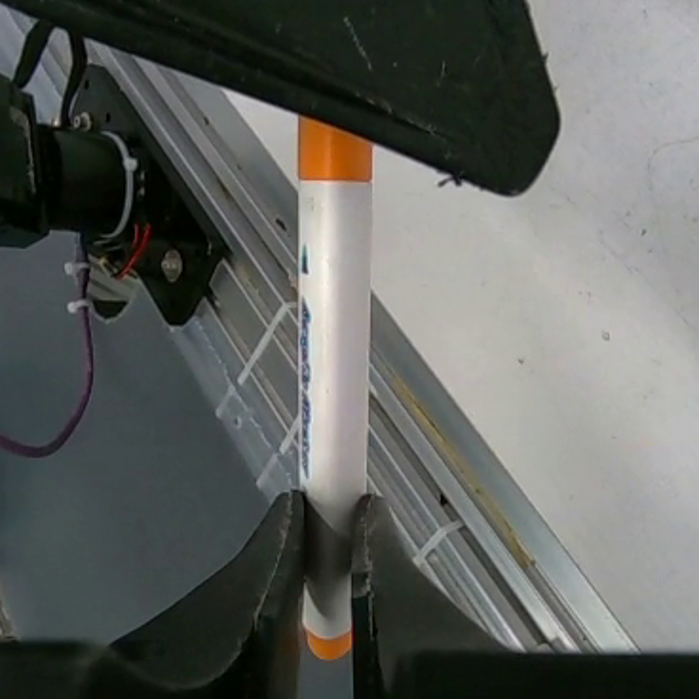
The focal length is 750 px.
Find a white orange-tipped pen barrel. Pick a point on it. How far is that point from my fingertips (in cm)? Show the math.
Where the fingertips would meet: at (335, 510), depth ≈ 14.9 cm
White orange-tipped pen barrel: at (335, 158), depth ≈ 12.0 cm
Forward = object depth - fingertip depth = 12.0 - 14.9 = -2.9 cm
Right of the fingertips ≈ 0.1 cm
Down from the fingertips ≈ -6.0 cm
Distance = √(forward² + right² + down²) = √((-2.9)² + 0.1² + (-6.0)²) = 6.7 cm
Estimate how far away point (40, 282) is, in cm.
61.1
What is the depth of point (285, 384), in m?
0.407
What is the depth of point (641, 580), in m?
0.272
